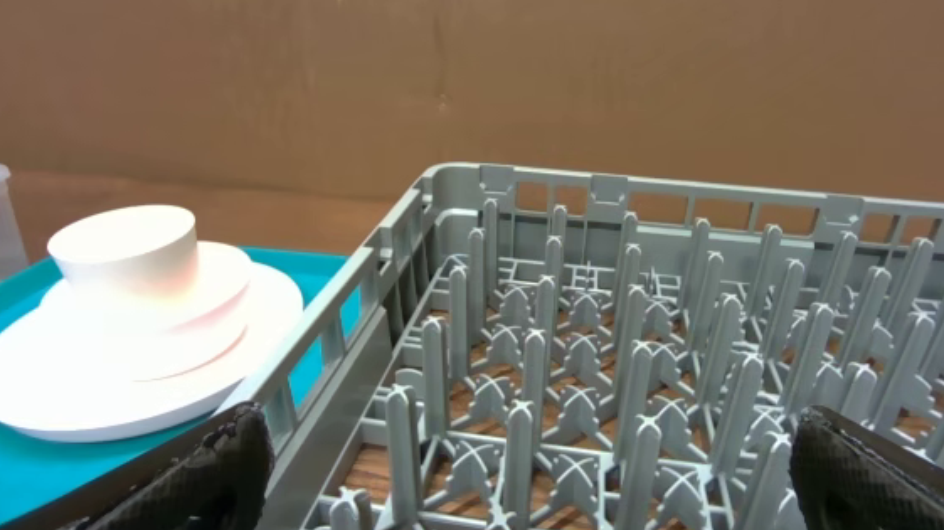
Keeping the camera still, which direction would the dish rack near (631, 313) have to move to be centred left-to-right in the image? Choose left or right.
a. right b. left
b
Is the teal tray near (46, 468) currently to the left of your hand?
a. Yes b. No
a
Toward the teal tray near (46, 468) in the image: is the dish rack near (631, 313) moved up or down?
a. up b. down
b
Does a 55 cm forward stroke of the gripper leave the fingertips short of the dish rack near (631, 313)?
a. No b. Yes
a
